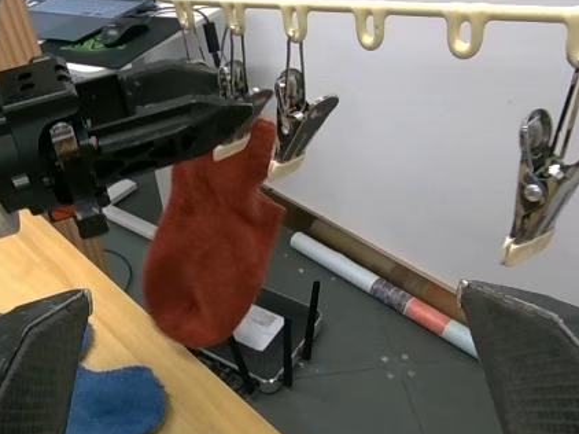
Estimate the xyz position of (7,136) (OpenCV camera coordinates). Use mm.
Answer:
(-106, -30, 193)

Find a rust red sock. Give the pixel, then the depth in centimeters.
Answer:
[210, 249], 33.3 centimeters

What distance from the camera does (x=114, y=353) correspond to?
390mm

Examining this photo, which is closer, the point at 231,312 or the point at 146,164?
the point at 146,164

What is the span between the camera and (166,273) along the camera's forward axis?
351 millimetres

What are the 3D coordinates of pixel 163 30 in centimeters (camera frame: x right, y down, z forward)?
(-24.9, -36.8, 106.1)

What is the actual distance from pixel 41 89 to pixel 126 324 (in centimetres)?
25.9

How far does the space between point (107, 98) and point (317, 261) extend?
44.89 inches

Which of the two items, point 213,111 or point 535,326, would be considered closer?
point 535,326

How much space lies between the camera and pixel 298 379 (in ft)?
3.572

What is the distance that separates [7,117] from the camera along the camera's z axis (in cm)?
18.9

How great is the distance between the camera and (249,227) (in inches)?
12.87

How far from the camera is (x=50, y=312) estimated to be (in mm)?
83

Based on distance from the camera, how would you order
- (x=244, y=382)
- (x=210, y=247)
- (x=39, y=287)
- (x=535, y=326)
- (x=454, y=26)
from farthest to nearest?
(x=244, y=382)
(x=39, y=287)
(x=210, y=247)
(x=454, y=26)
(x=535, y=326)

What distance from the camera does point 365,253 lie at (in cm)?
134.1

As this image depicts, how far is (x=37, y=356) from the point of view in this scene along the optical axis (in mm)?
74

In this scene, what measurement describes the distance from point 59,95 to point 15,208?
50 mm

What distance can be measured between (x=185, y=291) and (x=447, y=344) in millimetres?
919
